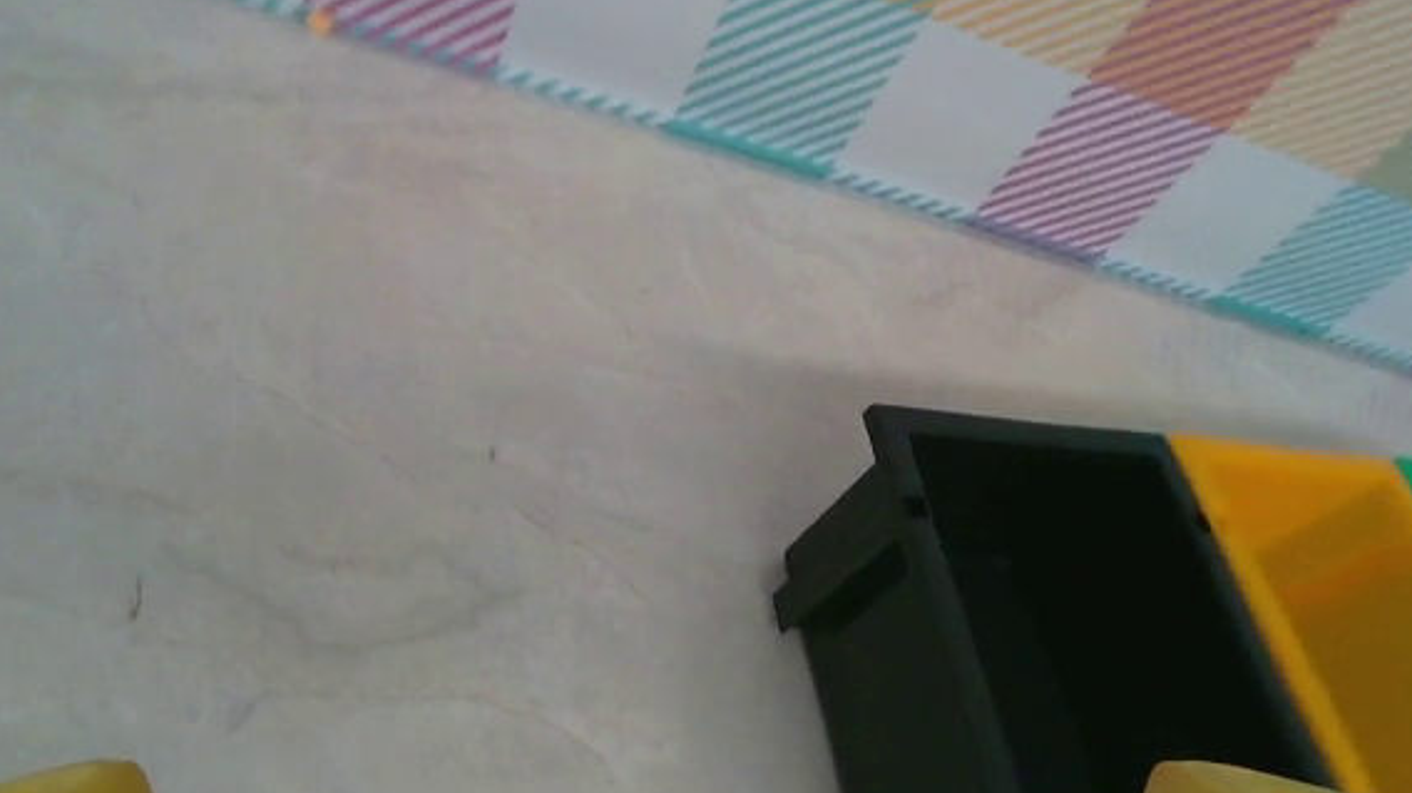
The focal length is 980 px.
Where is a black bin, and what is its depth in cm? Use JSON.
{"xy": [1015, 605], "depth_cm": 36.4}
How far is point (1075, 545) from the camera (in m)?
0.35
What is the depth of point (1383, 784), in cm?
36.0
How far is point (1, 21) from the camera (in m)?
0.35
